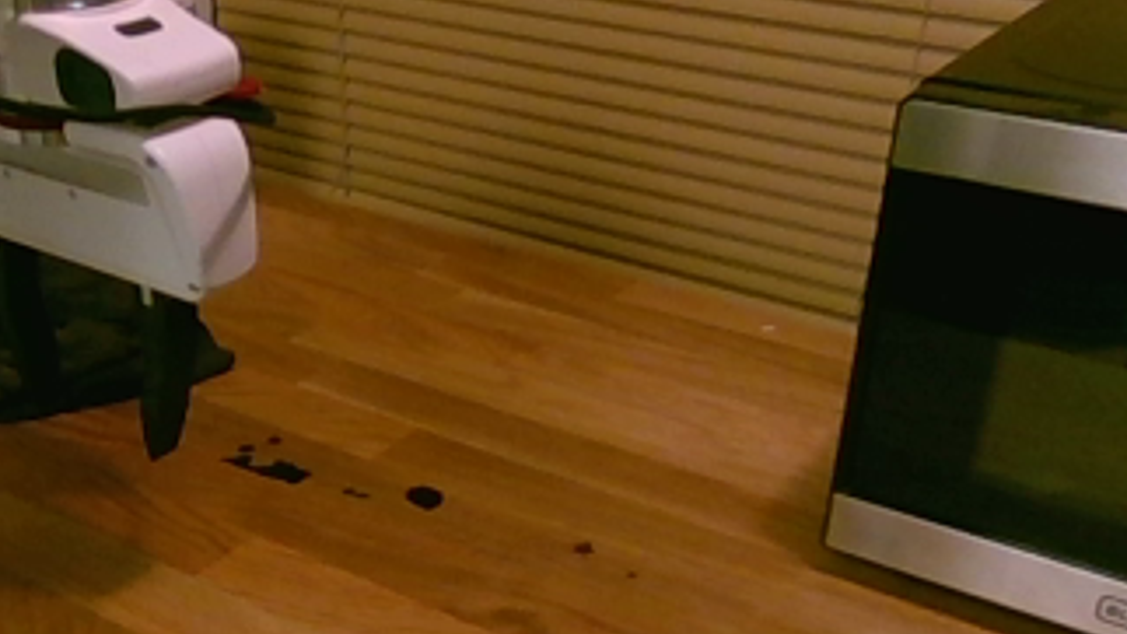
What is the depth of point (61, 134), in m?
0.589
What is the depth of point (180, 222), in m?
0.565
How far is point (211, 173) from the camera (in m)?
0.567
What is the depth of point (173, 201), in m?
0.561
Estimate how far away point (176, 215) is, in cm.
56.4
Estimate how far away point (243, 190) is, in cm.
58.2
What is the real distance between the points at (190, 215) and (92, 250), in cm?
7.3
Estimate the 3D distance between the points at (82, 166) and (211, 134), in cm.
6.8
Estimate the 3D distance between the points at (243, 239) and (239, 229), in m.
0.005
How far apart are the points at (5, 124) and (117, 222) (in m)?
0.063
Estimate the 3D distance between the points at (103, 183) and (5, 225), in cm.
7.8
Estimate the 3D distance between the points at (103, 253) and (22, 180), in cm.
5.5
